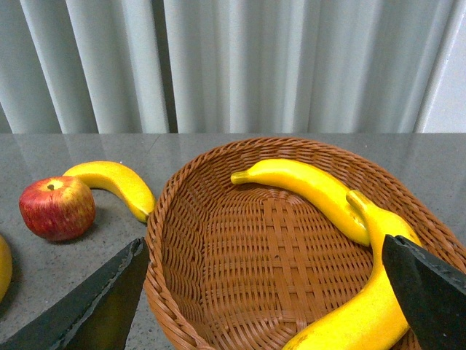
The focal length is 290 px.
After a top-bottom mirror of this image, would the apple sit in the left or right half? Left
If the apple were shoved to the left across the picture, would it head toward the edge or the middle? The edge
